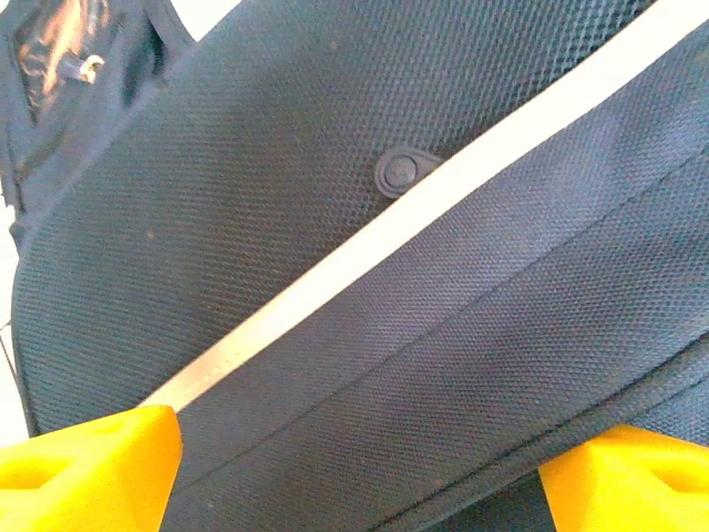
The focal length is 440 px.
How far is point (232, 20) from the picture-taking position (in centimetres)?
14.6

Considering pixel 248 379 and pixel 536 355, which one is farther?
pixel 248 379

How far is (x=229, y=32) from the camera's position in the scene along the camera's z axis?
145 mm

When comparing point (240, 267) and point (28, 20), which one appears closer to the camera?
point (240, 267)

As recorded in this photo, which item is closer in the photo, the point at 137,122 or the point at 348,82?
the point at 348,82

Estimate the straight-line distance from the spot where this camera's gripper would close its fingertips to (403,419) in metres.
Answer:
0.011

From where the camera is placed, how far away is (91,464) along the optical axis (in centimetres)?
6.7

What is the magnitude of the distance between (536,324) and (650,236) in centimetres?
2.7

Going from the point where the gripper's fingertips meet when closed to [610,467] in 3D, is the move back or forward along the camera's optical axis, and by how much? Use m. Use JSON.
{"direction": "back", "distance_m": 0.025}

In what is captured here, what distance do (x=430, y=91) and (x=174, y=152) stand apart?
0.087 m

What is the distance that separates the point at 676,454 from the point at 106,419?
10.1 centimetres

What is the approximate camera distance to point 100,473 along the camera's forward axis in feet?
0.221

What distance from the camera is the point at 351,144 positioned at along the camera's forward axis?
0.375 feet

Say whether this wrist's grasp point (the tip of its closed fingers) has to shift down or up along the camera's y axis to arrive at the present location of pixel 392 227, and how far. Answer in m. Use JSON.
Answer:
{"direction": "up", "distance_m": 0.044}

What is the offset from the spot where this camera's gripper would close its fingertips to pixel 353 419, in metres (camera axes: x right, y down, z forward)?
(-0.001, 0.001, 0.008)

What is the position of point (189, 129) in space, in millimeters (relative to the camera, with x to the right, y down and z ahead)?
(-54, -46, 144)

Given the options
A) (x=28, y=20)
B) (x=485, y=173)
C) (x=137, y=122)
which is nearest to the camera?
(x=485, y=173)

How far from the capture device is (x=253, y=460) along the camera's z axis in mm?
113

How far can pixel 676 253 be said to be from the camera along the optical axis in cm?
8.0

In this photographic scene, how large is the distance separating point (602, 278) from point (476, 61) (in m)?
0.058

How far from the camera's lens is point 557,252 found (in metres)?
0.091

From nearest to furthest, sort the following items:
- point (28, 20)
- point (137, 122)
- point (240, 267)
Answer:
point (240, 267) < point (137, 122) < point (28, 20)

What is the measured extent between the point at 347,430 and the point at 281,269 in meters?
0.045

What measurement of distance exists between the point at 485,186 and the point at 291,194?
0.052 m

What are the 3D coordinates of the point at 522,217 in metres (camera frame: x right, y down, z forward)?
(0.036, -0.011, 0.093)

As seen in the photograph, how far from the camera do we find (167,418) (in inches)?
3.53

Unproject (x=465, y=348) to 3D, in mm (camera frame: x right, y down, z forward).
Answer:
(24, 17, 94)
